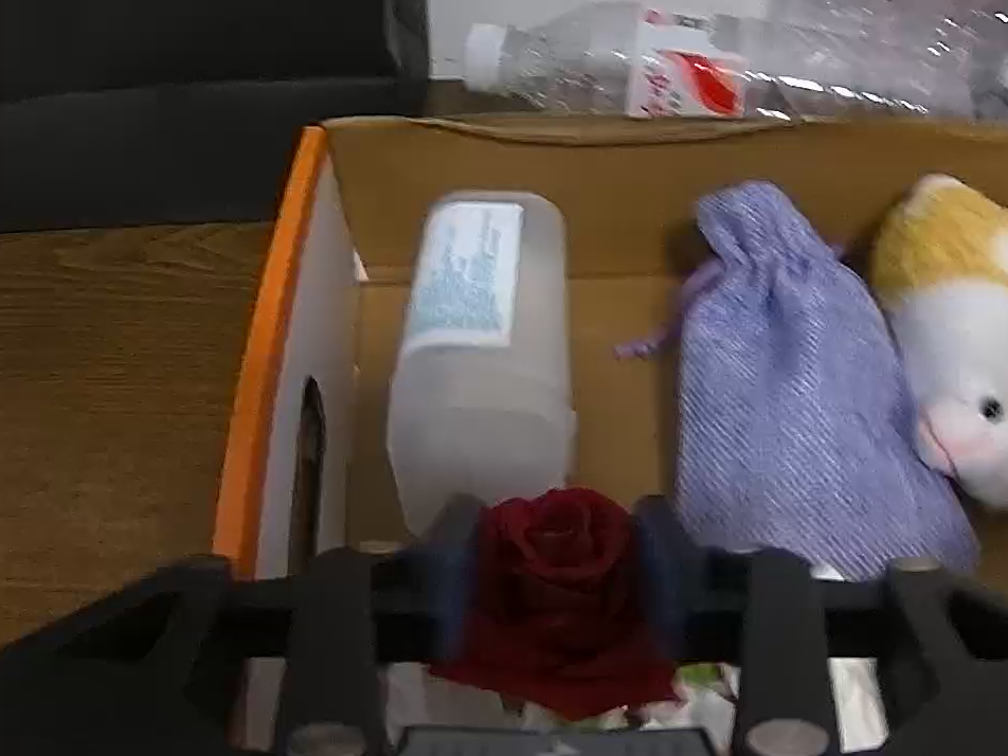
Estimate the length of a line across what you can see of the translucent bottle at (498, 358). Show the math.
Physical size ~ 4.4 cm
Edge pixels: (395, 365), (569, 354)
Size in the image = sqrt((569 - 395)**2 + (365 - 354)**2) = 174 px
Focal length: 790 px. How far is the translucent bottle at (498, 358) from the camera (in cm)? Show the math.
Distance = focal length * physical size / size in the image = 790 * 4.4 / 174 = 20.0 cm
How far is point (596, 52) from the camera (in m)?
0.312
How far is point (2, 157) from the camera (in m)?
0.280
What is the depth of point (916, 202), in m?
0.251
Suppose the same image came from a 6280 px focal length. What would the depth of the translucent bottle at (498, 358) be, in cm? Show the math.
Distance = focal length * physical size / size in the image = 6280 * 4.4 / 174 = 158.8 cm
